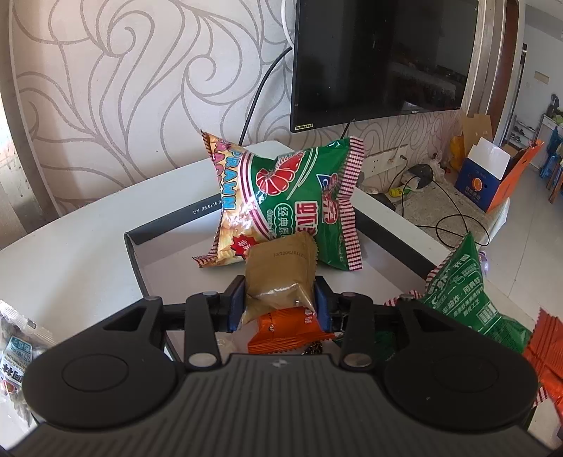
Query: Can you tell how far the spot at pixel (150, 85) is from the camera? In centimetres, please. Digits only.
Result: 33.7
Query: Can you tell how far the spot at pixel (201, 82) is from the camera? In centimetres, please. Digits only.
Result: 38.5
Query: Can you tell how far the spot at pixel (200, 362) is from the camera? In centimetres, please. Digits only.
Result: 5.7
Query: Can you tell how far the spot at pixel (303, 32) is from the camera? In centimetres, please. Digits only.
Result: 34.2
Query: Can you tell how far the spot at pixel (170, 74) is from the camera? In centimetres, please. Digits only.
Result: 34.7
Query: Can you tell how far the spot at pixel (391, 225) is from the camera? In centimetres, please. Digits only.
Result: 26.3
Query: Can you tell how far the spot at pixel (379, 231) is from the camera? In centimetres, please. Digits only.
Result: 19.8
Query: What is the true 3D distance from the spot at pixel (303, 32) to the spot at pixel (170, 74)? In centimetres, please. Digits only.
Result: 22.4
